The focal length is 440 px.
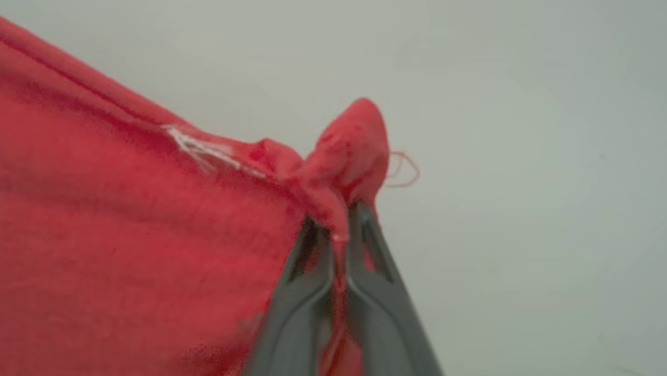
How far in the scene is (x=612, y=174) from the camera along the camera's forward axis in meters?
0.405

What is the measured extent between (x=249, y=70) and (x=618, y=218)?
1.279ft

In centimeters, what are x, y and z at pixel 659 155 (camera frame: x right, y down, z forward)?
(29.9, -3.0, 39.2)

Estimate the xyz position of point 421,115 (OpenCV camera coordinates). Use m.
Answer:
(0.085, -0.070, 0.420)

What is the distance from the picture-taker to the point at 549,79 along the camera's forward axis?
1.274ft

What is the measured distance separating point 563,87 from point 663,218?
163 mm

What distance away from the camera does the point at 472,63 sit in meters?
0.396

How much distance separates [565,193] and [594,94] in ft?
0.313

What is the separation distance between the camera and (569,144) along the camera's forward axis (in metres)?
0.404

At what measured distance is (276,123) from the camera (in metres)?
0.446

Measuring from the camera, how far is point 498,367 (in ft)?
1.614

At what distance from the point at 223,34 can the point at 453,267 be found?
1.101 ft

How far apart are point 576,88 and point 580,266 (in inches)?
7.09

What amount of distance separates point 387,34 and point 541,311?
33.0cm

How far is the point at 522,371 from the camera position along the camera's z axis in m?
0.488

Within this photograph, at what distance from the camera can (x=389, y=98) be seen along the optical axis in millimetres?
419

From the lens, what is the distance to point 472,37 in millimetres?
388

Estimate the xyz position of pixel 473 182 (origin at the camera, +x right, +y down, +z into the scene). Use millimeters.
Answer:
(139, -5, 432)
